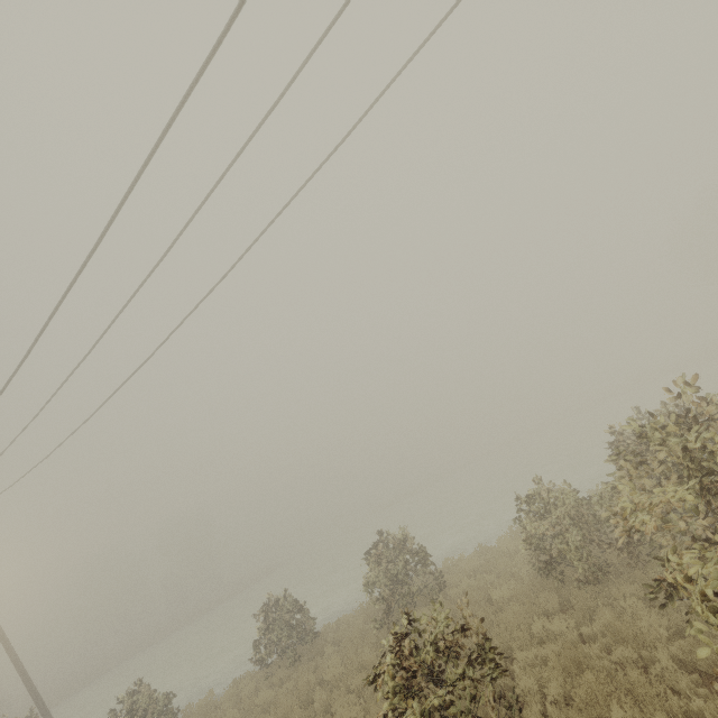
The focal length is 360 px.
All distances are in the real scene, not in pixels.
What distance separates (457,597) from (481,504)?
19.3 metres

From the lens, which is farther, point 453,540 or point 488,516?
point 488,516

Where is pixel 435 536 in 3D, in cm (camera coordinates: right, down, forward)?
(544, 1258, 2541)

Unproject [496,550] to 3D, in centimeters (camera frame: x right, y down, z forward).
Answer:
(538, 749, 1405)

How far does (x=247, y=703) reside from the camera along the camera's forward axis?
37.5 feet

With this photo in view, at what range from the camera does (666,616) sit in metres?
7.11

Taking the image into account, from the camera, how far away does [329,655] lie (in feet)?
41.0

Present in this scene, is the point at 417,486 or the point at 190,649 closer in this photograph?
the point at 190,649

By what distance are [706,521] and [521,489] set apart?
25.0 m

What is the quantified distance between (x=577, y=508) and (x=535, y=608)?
287 centimetres

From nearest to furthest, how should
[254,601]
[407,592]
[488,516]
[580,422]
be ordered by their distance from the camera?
[407,592]
[488,516]
[254,601]
[580,422]

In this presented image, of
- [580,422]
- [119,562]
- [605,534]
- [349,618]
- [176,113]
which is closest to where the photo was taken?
[176,113]

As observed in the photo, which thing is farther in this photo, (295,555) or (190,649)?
(295,555)

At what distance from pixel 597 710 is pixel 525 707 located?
1.37 metres

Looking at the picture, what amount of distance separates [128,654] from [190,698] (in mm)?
33582

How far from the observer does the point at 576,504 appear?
9359mm
